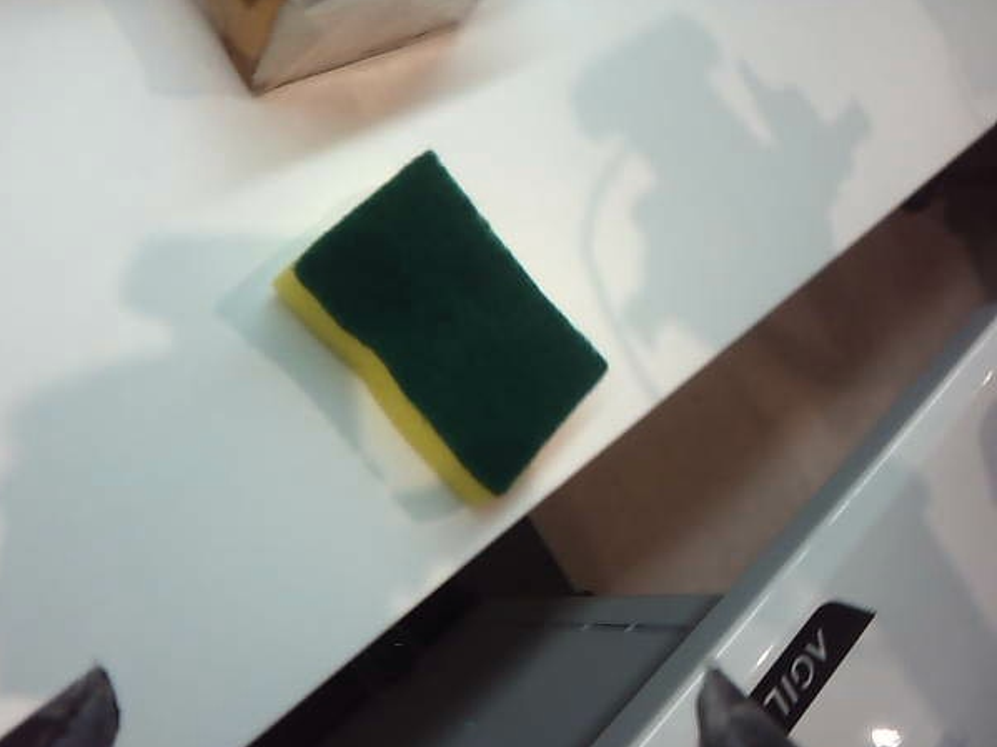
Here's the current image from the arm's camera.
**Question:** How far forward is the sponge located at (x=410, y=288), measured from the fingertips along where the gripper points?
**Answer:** about 17.5 centimetres

